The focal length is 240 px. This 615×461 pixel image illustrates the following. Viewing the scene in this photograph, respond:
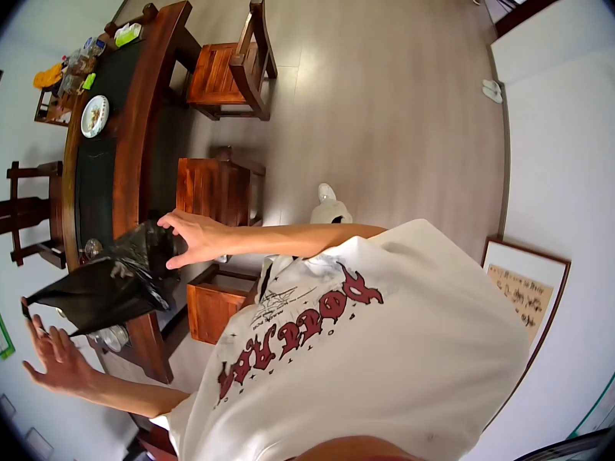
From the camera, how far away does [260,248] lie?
1.222 ft

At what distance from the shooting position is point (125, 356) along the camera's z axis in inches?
44.58

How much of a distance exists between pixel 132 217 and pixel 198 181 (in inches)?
16.18

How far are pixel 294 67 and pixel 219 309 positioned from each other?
5.732ft

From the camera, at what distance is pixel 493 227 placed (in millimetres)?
1633

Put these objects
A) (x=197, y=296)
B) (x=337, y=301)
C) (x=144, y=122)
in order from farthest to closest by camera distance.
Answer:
(x=197, y=296), (x=144, y=122), (x=337, y=301)

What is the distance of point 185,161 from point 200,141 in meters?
0.459

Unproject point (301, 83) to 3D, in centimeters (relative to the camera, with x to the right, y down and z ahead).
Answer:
(-5.2, -105.2, 145.9)

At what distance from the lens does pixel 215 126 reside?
1484 millimetres

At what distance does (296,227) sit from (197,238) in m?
0.168

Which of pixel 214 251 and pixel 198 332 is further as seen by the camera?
pixel 198 332

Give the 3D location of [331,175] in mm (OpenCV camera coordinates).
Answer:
(163, -367, 1549)

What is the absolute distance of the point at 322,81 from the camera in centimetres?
145.8

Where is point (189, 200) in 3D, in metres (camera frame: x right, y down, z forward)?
(-0.638, -0.155, 1.166)

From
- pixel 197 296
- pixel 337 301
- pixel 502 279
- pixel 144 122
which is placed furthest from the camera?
pixel 502 279

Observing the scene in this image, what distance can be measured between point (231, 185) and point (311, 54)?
4.036 ft

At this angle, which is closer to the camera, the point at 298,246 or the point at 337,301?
the point at 337,301

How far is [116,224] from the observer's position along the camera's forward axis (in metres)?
0.878

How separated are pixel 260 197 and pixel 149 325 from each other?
110.3cm

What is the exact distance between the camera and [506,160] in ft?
5.054

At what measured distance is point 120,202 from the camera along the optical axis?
0.858 m

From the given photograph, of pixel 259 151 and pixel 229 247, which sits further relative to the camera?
pixel 259 151

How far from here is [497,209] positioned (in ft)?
5.220
